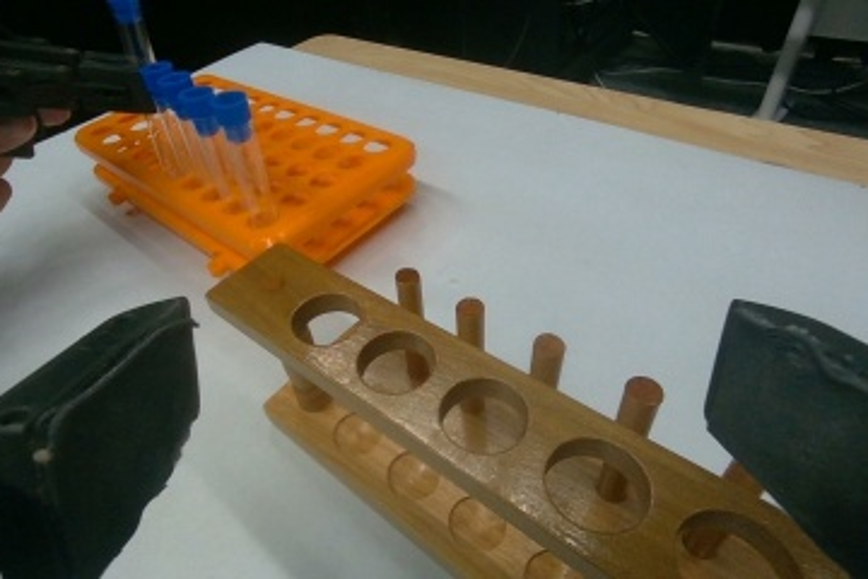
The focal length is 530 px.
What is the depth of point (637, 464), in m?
0.122
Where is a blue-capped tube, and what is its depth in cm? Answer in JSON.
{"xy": [196, 97], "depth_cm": 24.3}
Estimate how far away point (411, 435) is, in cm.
13.5
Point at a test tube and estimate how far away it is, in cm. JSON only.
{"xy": [239, 150], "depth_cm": 24.4}
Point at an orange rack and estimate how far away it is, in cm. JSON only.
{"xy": [338, 162], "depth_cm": 31.3}
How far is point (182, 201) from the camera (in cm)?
30.2
